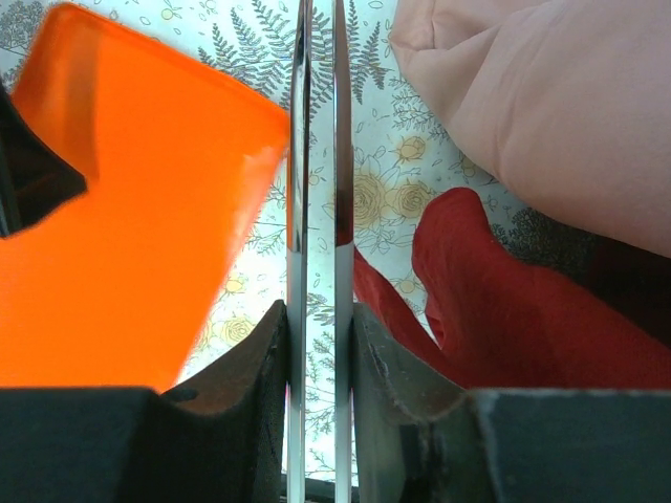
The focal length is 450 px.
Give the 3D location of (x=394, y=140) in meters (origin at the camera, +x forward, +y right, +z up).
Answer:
(0.349, 0.045, 0.085)

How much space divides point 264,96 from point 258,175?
60mm

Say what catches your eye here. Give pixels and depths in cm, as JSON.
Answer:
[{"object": "lid", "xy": [117, 241], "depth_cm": 35.5}]

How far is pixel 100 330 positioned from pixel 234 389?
1.106 feet

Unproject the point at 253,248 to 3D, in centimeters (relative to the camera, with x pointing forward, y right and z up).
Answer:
(35.7, -6.5, 0.2)

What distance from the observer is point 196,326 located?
36.2 cm

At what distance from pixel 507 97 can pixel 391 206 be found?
0.174 metres

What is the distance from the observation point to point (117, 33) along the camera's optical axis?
0.339 m

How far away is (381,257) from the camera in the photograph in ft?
1.173

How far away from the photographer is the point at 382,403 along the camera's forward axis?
68 mm

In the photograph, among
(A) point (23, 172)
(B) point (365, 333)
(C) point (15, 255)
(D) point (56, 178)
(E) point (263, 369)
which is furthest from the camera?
(C) point (15, 255)

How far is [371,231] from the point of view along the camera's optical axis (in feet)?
1.167

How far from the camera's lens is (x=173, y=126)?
34.7 cm

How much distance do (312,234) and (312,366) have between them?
0.346 feet

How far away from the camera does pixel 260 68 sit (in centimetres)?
34.4

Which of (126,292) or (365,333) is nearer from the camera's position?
(365,333)

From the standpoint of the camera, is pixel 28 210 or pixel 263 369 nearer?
pixel 263 369

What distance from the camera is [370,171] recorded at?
351mm
